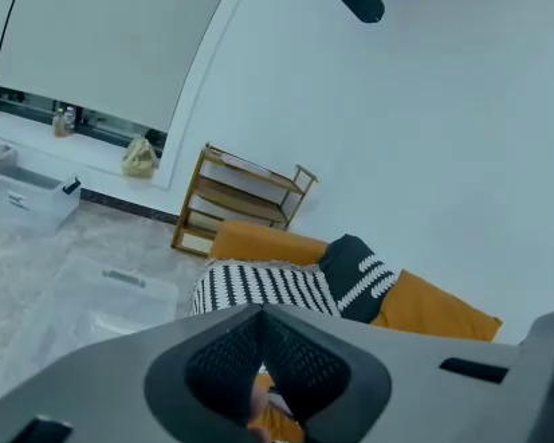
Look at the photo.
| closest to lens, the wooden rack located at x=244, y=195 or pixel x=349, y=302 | pixel x=349, y=302 |
